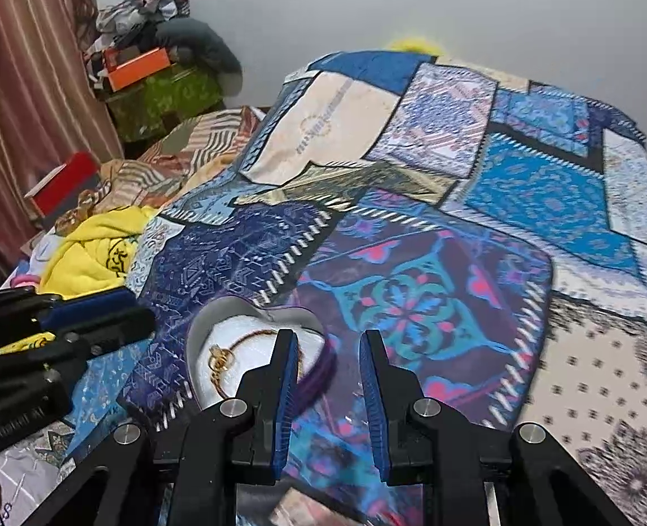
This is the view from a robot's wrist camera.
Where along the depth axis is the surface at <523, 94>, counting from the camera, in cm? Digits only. 53.3
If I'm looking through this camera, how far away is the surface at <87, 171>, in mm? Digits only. 1001
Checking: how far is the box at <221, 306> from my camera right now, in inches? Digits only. 9.8
